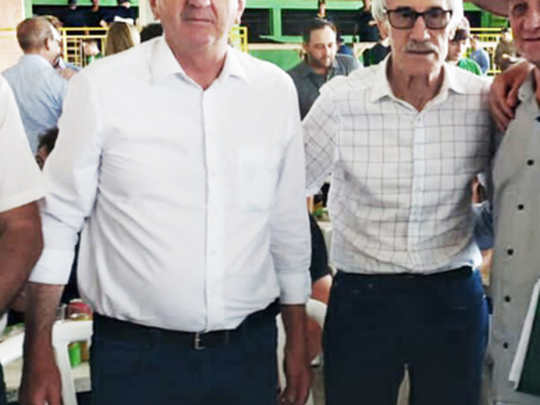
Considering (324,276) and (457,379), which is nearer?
(457,379)

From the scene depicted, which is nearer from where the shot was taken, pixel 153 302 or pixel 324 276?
pixel 153 302

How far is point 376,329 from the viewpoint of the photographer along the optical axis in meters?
2.67

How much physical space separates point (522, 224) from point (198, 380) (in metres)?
0.91

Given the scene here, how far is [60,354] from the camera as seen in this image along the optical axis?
10.7ft

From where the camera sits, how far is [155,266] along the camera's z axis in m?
2.45

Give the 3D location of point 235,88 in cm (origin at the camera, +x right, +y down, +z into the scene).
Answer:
(-9, -30, 252)

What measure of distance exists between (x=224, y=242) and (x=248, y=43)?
14296 millimetres

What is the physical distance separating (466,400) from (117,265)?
3.41 ft

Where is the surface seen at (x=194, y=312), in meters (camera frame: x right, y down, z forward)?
(-0.18, 0.28, 2.46)

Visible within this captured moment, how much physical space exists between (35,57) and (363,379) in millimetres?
5702

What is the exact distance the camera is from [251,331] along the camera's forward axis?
2541mm

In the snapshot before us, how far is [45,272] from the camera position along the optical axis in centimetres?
256

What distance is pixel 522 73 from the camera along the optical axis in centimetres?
256

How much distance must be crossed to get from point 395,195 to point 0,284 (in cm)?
104

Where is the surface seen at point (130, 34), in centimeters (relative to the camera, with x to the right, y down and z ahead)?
(-94, -116, 673)

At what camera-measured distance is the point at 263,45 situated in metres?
16.5

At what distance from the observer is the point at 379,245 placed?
8.81ft

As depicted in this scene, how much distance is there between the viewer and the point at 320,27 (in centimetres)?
781

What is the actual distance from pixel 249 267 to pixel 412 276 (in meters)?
0.47
